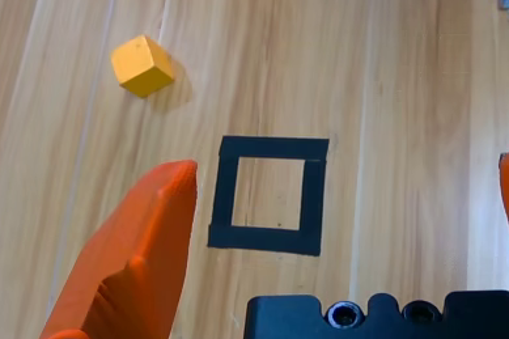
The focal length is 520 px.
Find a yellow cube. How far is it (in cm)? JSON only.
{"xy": [141, 64], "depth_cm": 47.7}
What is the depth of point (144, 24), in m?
0.54
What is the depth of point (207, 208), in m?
0.47
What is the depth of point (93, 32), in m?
0.55
